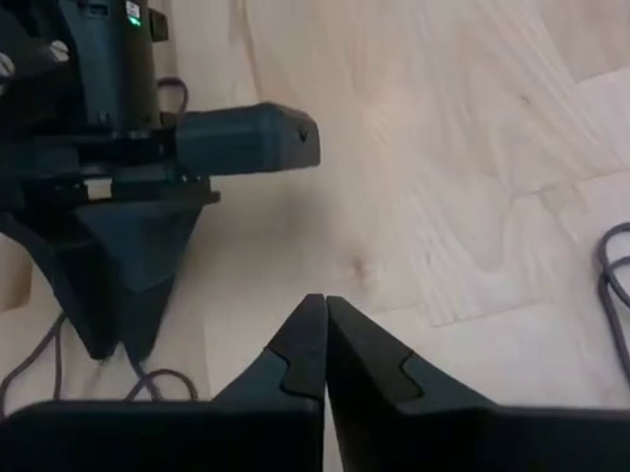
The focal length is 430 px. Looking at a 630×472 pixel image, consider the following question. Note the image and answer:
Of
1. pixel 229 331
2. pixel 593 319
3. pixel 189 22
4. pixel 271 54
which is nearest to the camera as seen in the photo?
pixel 593 319

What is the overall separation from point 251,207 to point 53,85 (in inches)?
3.88

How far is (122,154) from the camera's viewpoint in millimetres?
151

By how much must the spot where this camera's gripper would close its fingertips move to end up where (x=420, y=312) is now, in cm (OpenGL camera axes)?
(3.8, -1.1, -6.2)

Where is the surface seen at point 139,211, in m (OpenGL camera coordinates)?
(-0.067, 0.009, -0.158)

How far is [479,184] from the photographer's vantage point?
187mm

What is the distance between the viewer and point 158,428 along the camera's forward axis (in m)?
0.03

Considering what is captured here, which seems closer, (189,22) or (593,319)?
(593,319)

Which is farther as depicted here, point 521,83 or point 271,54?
point 271,54

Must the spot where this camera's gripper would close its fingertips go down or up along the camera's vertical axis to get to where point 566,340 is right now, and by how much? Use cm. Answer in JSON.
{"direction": "down", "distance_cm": 1.9}

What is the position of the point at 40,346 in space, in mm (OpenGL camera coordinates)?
(-134, -54, -197)

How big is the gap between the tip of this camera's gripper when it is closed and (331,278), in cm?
7.4

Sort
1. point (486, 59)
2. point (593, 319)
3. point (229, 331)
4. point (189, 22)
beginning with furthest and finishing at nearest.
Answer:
point (189, 22)
point (486, 59)
point (229, 331)
point (593, 319)

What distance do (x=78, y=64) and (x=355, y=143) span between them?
0.398ft

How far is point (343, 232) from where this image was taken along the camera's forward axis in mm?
190

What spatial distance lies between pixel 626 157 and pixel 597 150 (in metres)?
0.01

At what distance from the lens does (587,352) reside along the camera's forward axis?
0.16m

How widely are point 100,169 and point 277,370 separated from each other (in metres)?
0.12

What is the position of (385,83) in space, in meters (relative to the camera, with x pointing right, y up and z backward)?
(0.035, 0.077, -0.215)

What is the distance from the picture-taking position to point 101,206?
160mm

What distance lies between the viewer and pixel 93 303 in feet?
0.56

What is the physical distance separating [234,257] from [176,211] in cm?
3.9

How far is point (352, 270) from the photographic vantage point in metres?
0.18

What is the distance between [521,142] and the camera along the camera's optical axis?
7.50 inches

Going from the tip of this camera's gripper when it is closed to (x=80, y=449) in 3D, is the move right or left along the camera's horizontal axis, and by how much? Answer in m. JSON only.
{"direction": "left", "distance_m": 0.023}

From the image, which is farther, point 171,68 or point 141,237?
point 171,68

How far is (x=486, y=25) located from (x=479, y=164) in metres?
0.08
